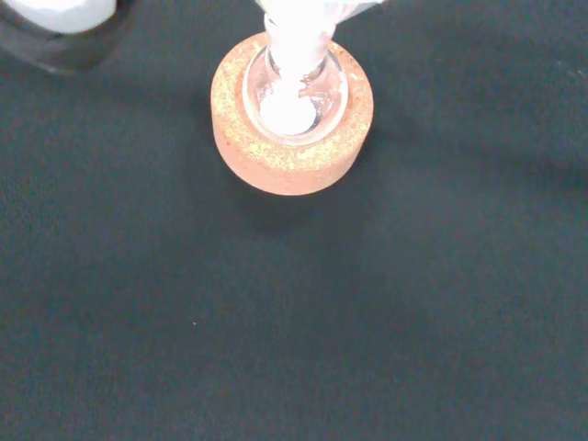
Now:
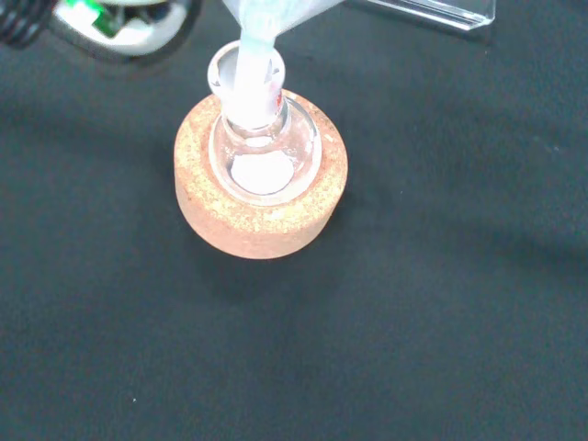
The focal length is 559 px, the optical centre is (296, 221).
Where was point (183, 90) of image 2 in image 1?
[212, 39]
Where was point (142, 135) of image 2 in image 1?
[179, 85]
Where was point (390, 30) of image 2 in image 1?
out of view
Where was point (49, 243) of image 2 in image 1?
[105, 190]
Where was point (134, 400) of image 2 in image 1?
[194, 323]
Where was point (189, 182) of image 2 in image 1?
[227, 127]
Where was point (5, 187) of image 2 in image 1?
[61, 142]
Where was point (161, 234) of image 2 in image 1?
[204, 178]
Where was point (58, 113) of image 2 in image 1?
[100, 70]
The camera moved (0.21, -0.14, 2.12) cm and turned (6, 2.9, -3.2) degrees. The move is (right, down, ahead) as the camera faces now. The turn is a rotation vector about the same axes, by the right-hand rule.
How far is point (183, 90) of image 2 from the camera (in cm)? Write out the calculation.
In image 1: (212, 39)
Lens distortion: small
With the camera's turn undone = (212, 39) rotated by (-6, -2.9, 3.2) degrees = (194, 96)
Disparity in x = 194 - 183 = 11 px
Pixels from centre = 194 - 296 = -102 px
Depth = (focal length * move right - pixels from centre * move ahead) / disparity = (559 * 0.21 - (-102) * 2.12) / 11 = (117.39 - (-216.24)) / 11 = 333.63 / 11 = 30.3 cm
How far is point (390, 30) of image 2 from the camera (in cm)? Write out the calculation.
In image 1: out of view, so can't triangulate
Depth ~ 33.9 cm
